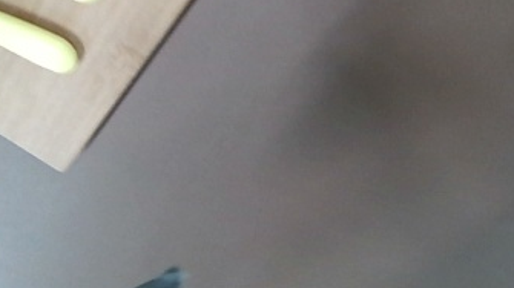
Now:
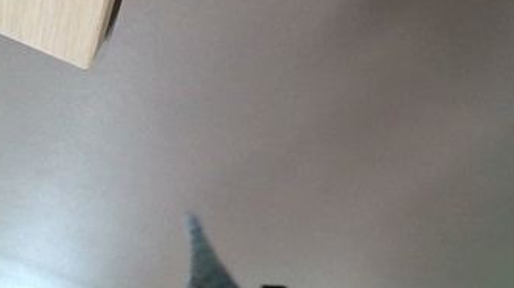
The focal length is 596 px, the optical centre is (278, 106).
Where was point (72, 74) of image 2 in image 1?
[45, 173]
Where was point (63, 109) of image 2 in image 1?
[23, 200]
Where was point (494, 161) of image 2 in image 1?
out of view
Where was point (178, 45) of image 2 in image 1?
[143, 166]
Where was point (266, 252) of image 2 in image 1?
out of view
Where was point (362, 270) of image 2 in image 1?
out of view
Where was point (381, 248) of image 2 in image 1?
out of view
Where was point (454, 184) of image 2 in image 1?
out of view
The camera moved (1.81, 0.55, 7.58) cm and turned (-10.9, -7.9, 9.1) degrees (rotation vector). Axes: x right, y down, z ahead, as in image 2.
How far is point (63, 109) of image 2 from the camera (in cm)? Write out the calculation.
Match in image 1: (23, 200)
Lens distortion: small
Without the rotation = (23, 200) rotated by (10.9, 7.9, -9.1) degrees = (127, 115)
Shift in x = 127 - 63 = 64 px
Pixels from centre = 127 - 278 = -151 px
Depth = (focal length * move right - pixels from centre * move ahead) / shift = (596 * 1.81 - (-151) * 7.58) / 64 = (1078.76 - (-1144.58)) / 64 = 2223.34 / 64 = 34.7 cm
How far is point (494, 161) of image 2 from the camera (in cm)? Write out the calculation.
Match in image 1: out of view, so can't triangulate
Depth by eye ≈ 30.5 cm
